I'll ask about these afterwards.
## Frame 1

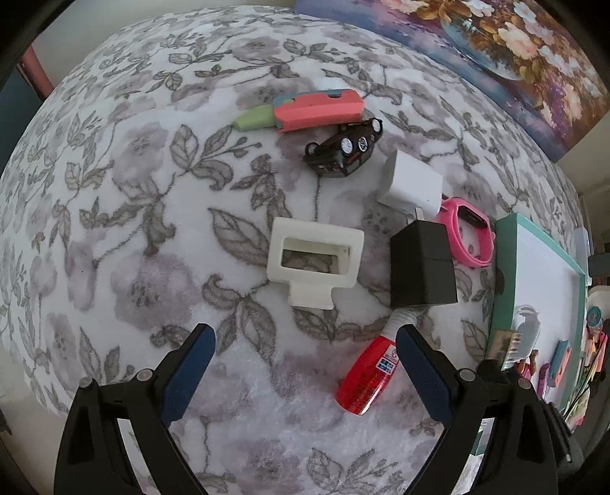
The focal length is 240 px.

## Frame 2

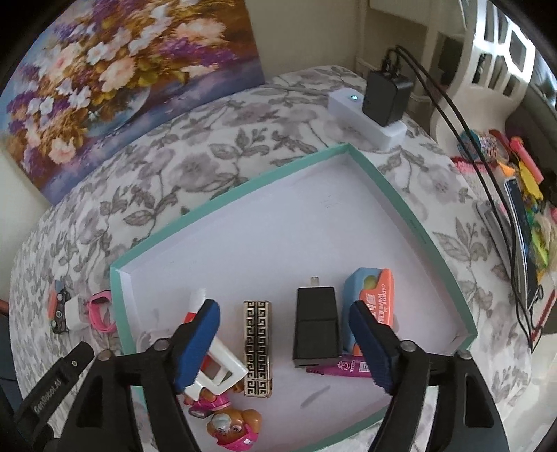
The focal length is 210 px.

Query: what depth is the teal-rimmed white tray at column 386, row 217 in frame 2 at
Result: 7.5 in
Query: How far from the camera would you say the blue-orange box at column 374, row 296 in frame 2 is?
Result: 5.8 in
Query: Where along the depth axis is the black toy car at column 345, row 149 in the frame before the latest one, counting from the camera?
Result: 5.1 in
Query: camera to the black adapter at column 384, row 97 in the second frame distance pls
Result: 6.7 in
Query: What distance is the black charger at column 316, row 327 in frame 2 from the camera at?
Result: 4.8 in
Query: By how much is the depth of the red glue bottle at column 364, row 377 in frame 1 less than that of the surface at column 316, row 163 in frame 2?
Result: 3.1 in
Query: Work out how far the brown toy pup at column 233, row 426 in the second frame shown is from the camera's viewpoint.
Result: 4.4 in
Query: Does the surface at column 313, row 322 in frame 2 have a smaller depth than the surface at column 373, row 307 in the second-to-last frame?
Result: yes
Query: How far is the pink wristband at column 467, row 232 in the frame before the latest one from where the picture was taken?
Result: 6.6 in
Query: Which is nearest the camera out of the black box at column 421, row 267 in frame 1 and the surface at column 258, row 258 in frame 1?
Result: the black box at column 421, row 267 in frame 1
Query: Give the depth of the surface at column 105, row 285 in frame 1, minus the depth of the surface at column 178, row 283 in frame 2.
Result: -2.3 in
